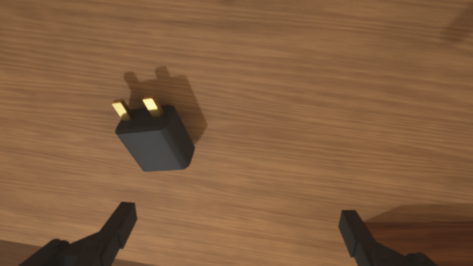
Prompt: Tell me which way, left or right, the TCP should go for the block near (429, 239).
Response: right

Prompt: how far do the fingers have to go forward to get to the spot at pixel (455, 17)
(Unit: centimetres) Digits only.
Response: 2.9

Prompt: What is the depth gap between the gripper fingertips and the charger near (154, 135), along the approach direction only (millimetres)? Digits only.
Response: 48

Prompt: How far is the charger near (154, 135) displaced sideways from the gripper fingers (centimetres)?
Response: left 5.2

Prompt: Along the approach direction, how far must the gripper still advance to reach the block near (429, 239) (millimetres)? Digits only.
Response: 67

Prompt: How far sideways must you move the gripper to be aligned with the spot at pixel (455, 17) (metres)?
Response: right 0.098

